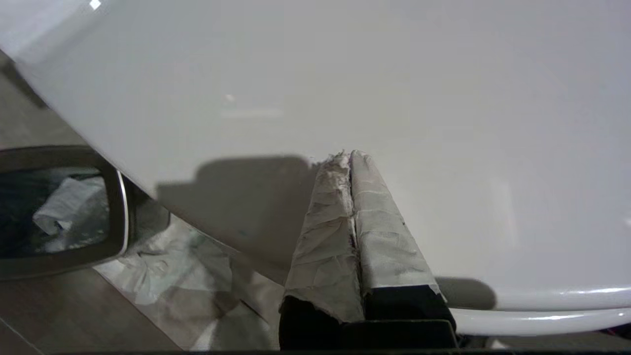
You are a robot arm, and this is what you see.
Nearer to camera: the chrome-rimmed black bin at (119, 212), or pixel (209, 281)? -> The chrome-rimmed black bin at (119, 212), I think.
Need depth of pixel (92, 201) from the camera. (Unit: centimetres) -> Close to 58cm.
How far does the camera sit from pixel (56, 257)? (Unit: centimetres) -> About 46cm from the camera.
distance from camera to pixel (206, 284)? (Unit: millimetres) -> I'd estimate 796mm.
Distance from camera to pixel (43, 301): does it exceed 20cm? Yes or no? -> yes
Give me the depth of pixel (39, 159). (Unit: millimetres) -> Looks like 462mm.
